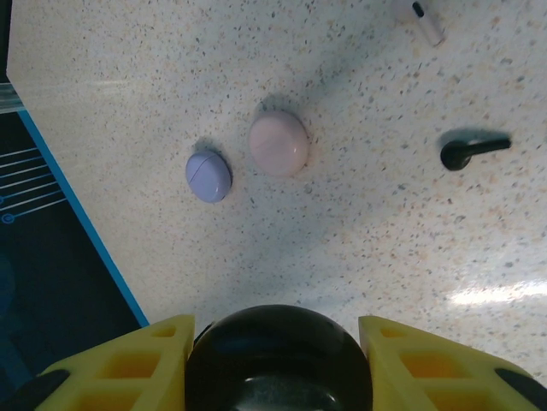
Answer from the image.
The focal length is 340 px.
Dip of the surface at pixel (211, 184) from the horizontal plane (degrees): 10
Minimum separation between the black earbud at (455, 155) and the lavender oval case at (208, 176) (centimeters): 17.6
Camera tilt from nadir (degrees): 45
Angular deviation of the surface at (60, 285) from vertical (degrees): 1
